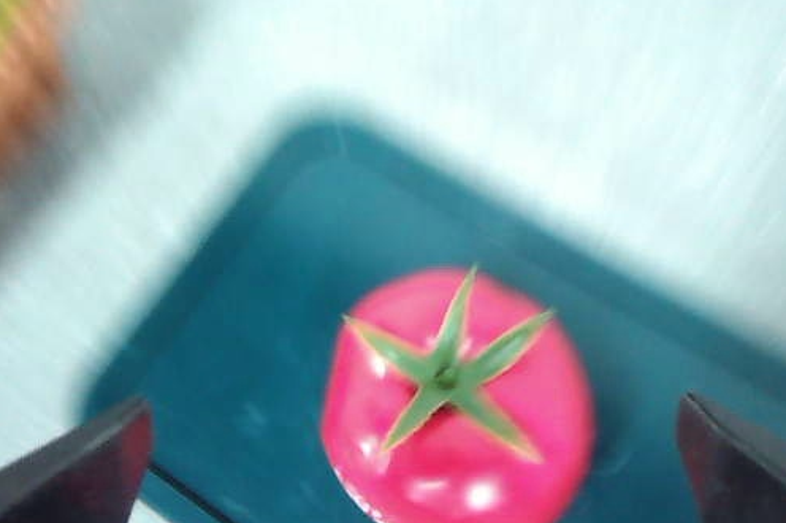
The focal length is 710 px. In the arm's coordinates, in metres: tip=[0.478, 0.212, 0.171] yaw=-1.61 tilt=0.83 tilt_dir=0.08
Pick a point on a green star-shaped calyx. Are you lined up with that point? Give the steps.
Green star-shaped calyx: at (449, 371)
Spot straight below the gripper: (446, 476)
Gap right in the image ≈ 0.002 m
Gap up in the image ≈ 0.025 m
Image right, in the arm's axes = (cos(yaw), sin(yaw)) = (cos(-1.61), sin(-1.61)) = (-0.039, -0.999)
Image up, in the arm's axes = (-sin(yaw), cos(yaw)) = (0.999, -0.039)
Move = gap right × image right + gap up × image up = 0.002 × (-0.039, -0.999) + 0.025 × (0.999, -0.039) = (0.025, -0.003) m
Target = tip + move = (0.478, 0.212) + (0.025, -0.003) = (0.503, 0.209) m
Distance to move = √(0.025² + (-0.003)²) = 0.025 m
Lined up (within 0.02 m)? 0.025 ≥ 0.02, so no
